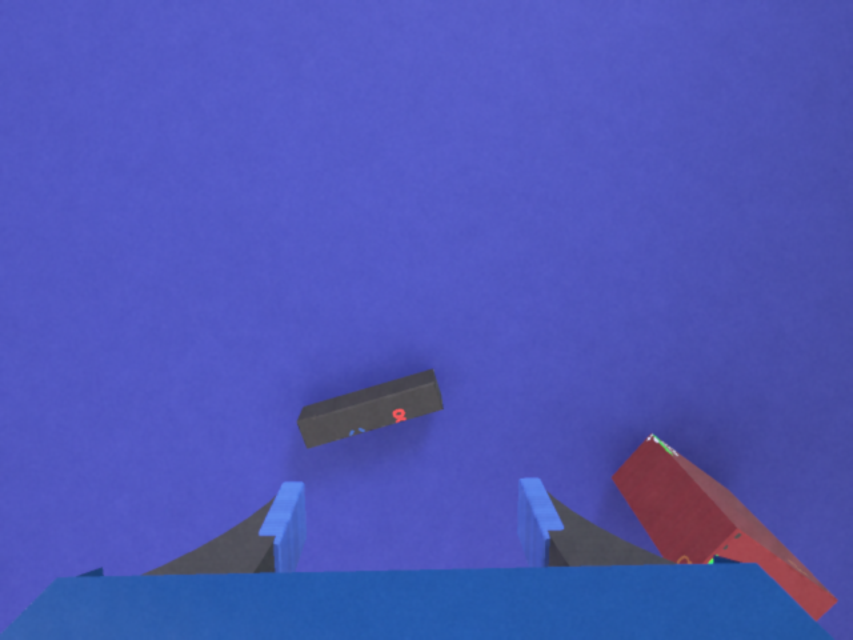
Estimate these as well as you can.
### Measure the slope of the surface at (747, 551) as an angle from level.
about 0°

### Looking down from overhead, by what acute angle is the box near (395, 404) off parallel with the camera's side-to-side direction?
about 17°

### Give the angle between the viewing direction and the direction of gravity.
about 15°

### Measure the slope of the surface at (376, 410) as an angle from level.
about 0°

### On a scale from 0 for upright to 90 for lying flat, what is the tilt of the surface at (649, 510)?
about 0°

